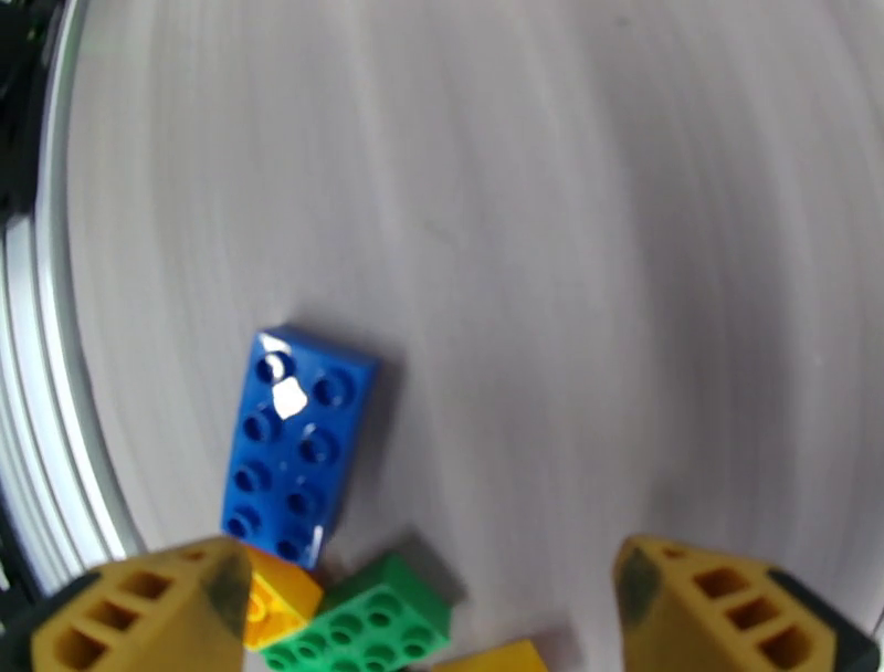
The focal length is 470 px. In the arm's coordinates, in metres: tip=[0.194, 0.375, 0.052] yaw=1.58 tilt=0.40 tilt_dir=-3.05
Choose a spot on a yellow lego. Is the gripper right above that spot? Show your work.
Yellow lego: pixel (283, 598)
Where the gripper would land: (450, 493)
Error right in the picture ≈ -0.048 m
Error up in the picture ≈ -0.029 m
Picture right, in the arm's axes = (cos(yaw), sin(yaw)) = (cos(1.58), sin(1.58)) = (-0.009, 1.000)
Picture up, in the arm's axes = (-sin(yaw), cos(yaw)) = (-1.000, -0.009)
Move = error right · picture right + error up · picture up = -0.048 · (-0.009, 1.000) + (-0.029) · (-1.000, -0.009) = (0.029, -0.048) m
New position = tip + move = (0.194, 0.375) + (0.029, -0.048) = (0.223, 0.327) m
Distance to move = √(0.029² + (-0.048)²) = 0.056 m
Lined up (within 0.02 m)? 0.056 ≥ 0.02, so no
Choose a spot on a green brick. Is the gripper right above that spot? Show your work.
Green brick: pixel (381, 619)
Where the gripper would land: (450, 493)
Error right in the picture ≈ -0.020 m
Error up in the picture ≈ -0.036 m
Picture right, in the arm's axes = (cos(yaw), sin(yaw)) = (cos(1.58), sin(1.58)) = (-0.009, 1.000)
Picture up, in the arm's axes = (-sin(yaw), cos(yaw)) = (-1.000, -0.009)
Move = error right · picture right + error up · picture up = -0.020 · (-0.009, 1.000) + (-0.036) · (-1.000, -0.009) = (0.036, -0.020) m
New position = tip + move = (0.194, 0.375) + (0.036, -0.020) = (0.230, 0.355) m
Distance to move = √(0.036² + (-0.020)²) = 0.041 m
Lined up (within 0.02 m)? 0.041 ≥ 0.02, so no
